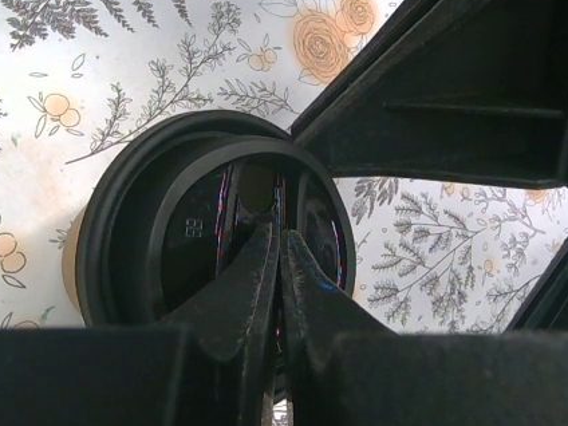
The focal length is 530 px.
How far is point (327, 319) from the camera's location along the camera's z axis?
8.4 centimetres

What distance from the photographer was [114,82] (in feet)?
0.764

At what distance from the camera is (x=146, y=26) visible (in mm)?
243

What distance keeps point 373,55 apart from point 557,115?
5.6cm

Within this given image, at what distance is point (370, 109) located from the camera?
0.493 feet

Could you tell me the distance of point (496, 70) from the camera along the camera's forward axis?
0.462 ft

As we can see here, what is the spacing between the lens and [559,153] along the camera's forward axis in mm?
145

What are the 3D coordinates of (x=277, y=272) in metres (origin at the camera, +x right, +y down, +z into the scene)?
(-0.001, 0.012, 0.110)

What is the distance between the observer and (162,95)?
0.805 feet

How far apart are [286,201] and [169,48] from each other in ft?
0.436

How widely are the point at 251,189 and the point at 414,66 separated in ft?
0.185

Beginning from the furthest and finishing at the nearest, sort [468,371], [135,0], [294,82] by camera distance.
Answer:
[294,82]
[135,0]
[468,371]

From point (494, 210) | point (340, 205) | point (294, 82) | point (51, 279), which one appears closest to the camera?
point (340, 205)

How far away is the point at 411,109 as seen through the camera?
5.84 inches

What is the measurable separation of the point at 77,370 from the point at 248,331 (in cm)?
4.7

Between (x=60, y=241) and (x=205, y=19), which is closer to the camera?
(x=60, y=241)

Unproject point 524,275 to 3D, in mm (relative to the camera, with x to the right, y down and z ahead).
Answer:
(181, 46, 397)

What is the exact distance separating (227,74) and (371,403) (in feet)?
0.822

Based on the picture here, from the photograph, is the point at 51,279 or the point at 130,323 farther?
the point at 51,279

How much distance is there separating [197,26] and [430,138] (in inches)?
6.02

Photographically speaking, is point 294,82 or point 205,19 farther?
point 294,82

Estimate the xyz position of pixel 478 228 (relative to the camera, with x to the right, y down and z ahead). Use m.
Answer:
(0.137, 0.010, 0.370)

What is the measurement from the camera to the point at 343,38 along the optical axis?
0.313 meters
